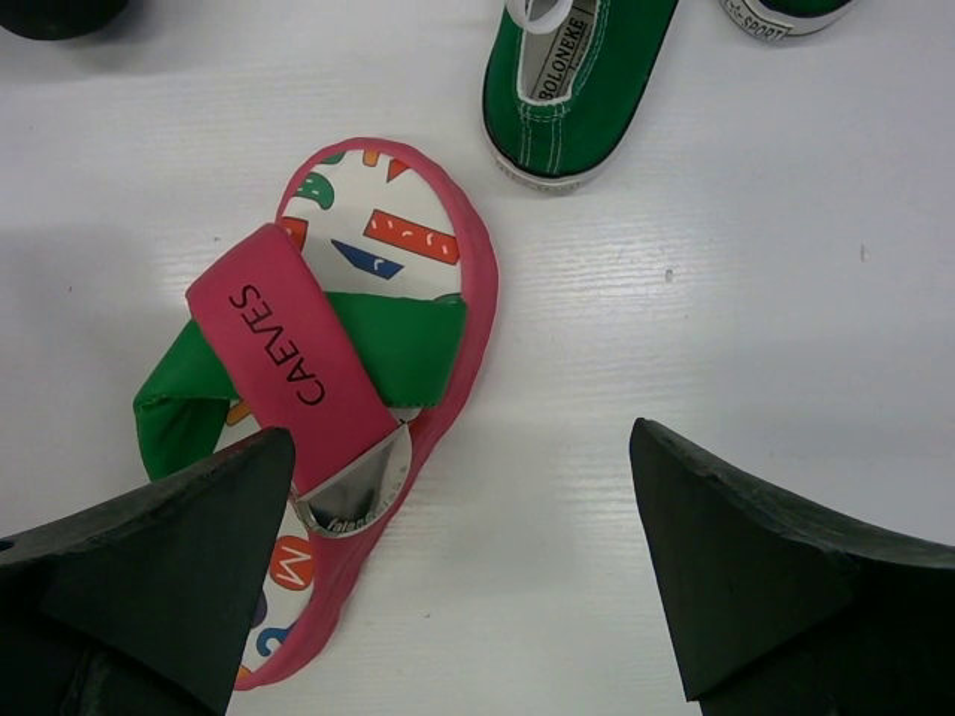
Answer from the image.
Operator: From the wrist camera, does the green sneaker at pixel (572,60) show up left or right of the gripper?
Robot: Right
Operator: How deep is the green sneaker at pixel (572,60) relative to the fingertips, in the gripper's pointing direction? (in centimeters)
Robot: 13.8 centimeters
